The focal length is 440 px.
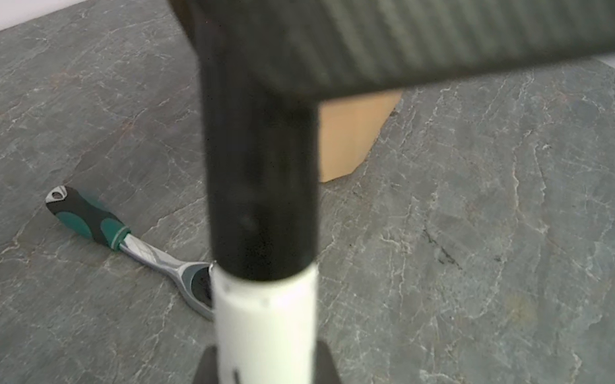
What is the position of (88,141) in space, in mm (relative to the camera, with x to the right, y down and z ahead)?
(-186, -40, 357)

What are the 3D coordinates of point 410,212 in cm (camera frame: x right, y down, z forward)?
(7.7, 1.2, 36.6)

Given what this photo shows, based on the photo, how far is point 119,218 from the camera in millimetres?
320

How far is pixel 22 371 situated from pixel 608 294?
1.255ft

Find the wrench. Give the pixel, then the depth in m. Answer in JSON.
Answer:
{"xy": [134, 249], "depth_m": 0.298}

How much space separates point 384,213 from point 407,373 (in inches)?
4.28

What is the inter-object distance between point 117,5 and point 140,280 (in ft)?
1.110

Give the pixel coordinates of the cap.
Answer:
(262, 181)

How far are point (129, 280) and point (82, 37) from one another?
0.280 m

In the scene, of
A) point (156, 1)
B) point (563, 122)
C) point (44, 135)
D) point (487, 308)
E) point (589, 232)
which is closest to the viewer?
point (487, 308)

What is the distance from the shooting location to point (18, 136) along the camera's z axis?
1.146ft

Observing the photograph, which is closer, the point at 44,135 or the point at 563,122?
the point at 44,135

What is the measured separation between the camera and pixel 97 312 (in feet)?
0.919

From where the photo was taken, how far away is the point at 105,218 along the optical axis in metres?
0.299

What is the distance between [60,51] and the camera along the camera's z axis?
16.54 inches

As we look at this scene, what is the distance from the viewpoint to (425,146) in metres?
0.412

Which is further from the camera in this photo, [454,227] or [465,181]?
[465,181]

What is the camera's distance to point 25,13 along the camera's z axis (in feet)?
1.483

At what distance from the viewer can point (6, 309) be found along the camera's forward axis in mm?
271
